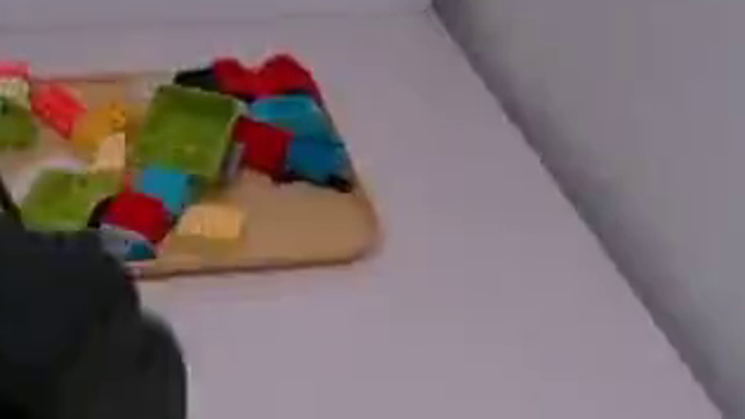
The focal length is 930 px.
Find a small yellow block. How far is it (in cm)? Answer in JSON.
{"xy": [215, 224], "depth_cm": 61.4}
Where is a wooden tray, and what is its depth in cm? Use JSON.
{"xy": [302, 224], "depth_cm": 64.6}
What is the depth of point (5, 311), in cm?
18.5
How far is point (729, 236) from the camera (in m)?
0.541
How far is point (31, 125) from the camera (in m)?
0.725
